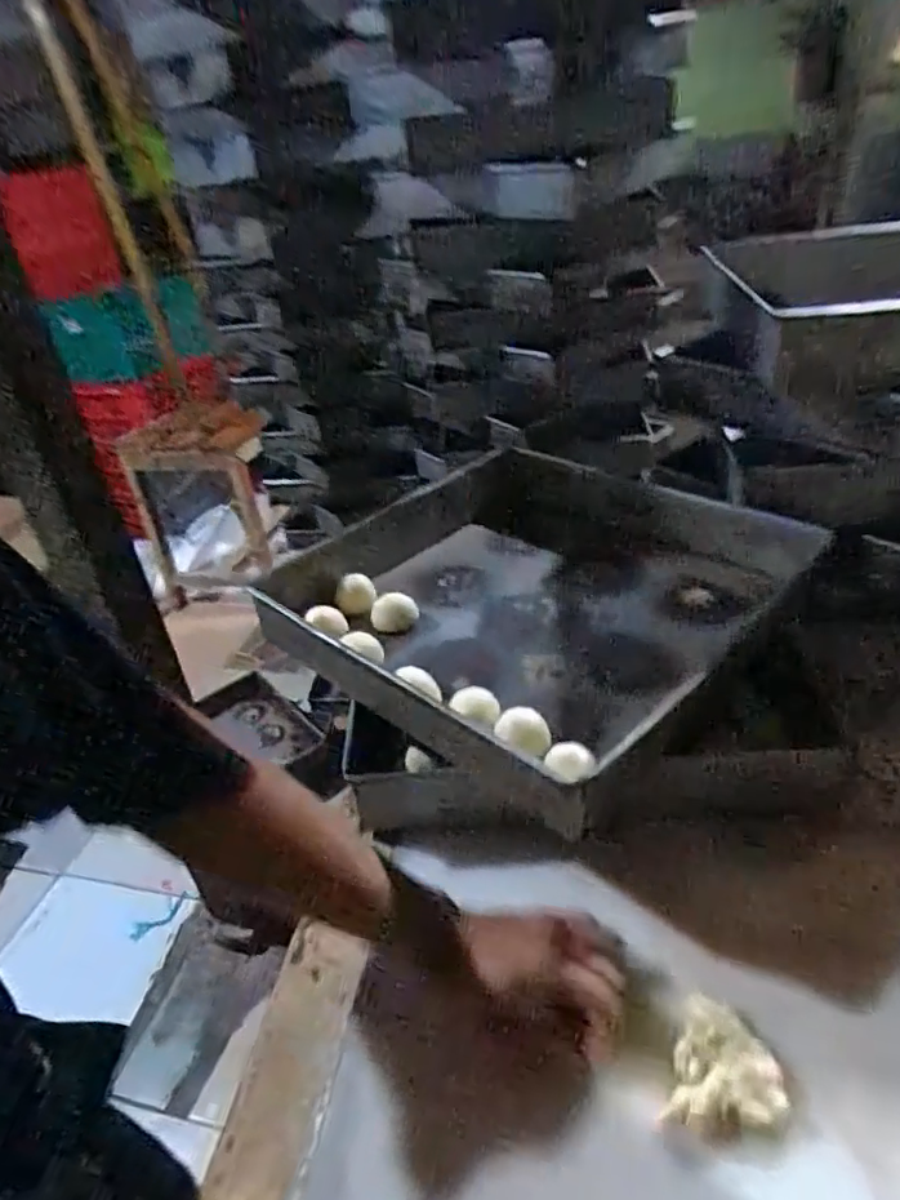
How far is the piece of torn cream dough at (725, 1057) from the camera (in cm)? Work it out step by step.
Opposite edges: (702, 993), (702, 1138)
Actual size: about 8.8 cm
Size in the image = 1138 - 993 = 145 px
Focal length: about 730 px
Distance = focal length * actual size / size in the image = 730 * 8.8 / 145 = 44.3 cm
